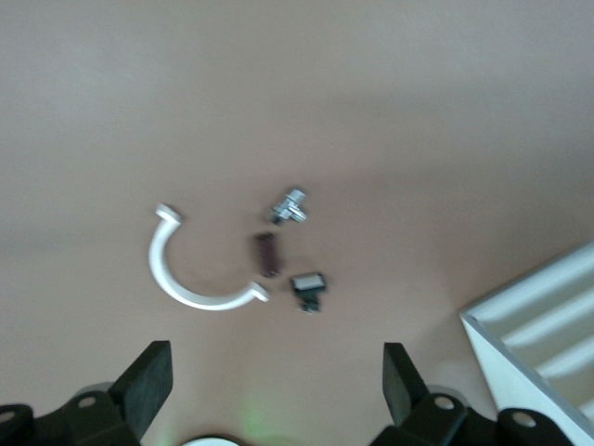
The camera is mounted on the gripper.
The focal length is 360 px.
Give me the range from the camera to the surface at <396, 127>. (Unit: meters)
0.495 m
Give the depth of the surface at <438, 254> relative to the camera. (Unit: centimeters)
58.4 cm
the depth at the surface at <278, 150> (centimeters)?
48.2 cm
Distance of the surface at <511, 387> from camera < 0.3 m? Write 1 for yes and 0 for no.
0
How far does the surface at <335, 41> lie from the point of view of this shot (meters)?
0.443 m
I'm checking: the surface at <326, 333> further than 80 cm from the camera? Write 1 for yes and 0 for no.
0
